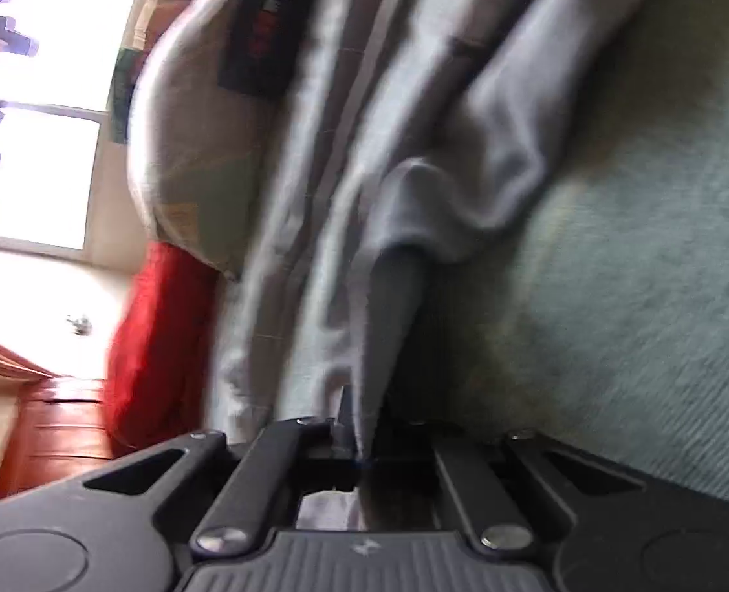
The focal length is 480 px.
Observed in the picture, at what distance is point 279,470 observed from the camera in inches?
3.09

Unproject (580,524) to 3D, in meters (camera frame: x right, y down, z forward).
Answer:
(0.032, 0.034, 0.061)

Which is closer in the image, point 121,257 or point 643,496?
point 643,496

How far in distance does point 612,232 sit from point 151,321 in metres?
0.784

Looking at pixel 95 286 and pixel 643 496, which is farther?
pixel 95 286

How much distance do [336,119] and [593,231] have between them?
0.187m

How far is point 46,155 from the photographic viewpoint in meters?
2.019

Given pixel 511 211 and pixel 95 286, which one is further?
pixel 95 286

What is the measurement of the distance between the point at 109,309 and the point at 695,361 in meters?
2.324

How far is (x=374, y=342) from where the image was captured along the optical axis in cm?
10.7

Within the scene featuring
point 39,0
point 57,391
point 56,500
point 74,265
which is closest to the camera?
point 56,500

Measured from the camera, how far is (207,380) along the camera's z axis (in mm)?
723

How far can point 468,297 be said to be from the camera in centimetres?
13.4

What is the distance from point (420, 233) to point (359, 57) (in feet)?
0.537

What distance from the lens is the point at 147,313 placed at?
0.845 meters

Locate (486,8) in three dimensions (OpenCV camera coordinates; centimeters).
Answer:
(3.2, -7.5, 10.7)

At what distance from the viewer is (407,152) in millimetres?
132

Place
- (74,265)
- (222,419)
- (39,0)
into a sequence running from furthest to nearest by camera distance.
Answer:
(74,265) > (39,0) > (222,419)

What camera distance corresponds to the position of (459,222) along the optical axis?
4.68 inches

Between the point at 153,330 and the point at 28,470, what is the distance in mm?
751

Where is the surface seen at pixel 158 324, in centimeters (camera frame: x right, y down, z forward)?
(-34.1, 4.9, 74.7)

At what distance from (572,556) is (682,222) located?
6.1 centimetres

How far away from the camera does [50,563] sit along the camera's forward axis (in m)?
0.049
